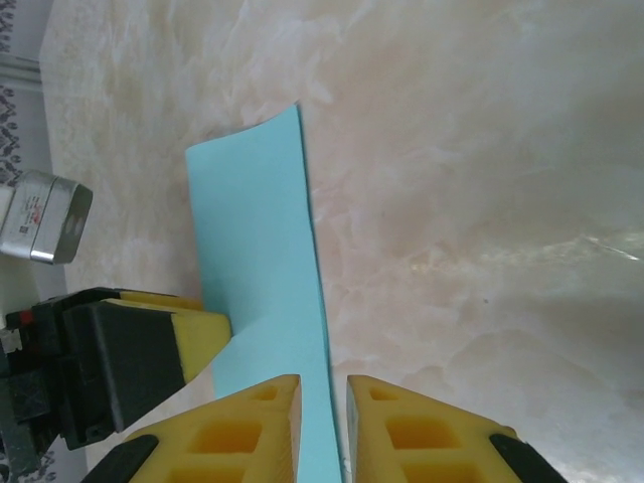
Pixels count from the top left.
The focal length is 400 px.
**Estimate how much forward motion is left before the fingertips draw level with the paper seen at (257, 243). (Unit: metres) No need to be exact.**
0.12

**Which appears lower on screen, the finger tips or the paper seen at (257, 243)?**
the finger tips

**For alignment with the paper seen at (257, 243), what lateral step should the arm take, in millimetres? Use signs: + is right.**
-34

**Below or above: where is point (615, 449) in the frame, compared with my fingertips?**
below

